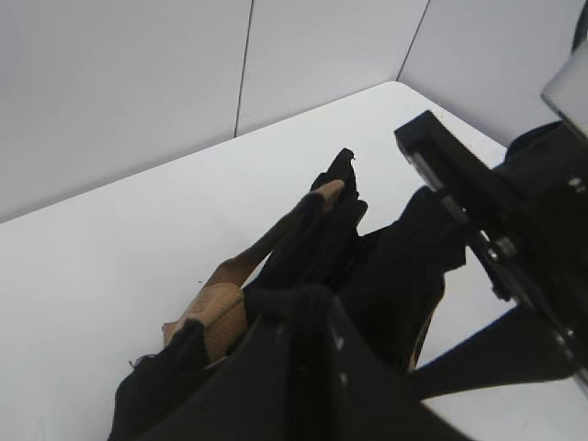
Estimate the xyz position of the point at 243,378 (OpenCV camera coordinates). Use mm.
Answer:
(-9, 30, 79)

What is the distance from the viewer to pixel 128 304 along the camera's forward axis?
0.43 meters

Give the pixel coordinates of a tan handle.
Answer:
[216,313]

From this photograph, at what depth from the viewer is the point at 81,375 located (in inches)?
14.67

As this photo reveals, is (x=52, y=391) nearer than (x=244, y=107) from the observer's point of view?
Yes

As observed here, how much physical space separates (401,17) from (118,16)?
1.796 ft

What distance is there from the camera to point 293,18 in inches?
24.07

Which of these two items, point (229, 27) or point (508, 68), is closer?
point (229, 27)

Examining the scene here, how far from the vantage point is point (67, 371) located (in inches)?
14.65

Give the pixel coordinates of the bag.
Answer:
(312, 231)

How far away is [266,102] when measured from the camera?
678 mm

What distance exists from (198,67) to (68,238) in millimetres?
243

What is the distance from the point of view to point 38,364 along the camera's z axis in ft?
1.21

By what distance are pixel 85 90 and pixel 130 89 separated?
1.94 inches

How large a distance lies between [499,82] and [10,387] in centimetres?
88.2

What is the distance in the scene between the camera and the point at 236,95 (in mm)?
619

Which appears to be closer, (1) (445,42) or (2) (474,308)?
(2) (474,308)

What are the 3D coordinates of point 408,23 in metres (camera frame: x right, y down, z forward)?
(0.208, -0.343, 0.844)

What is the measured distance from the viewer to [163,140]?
0.57m
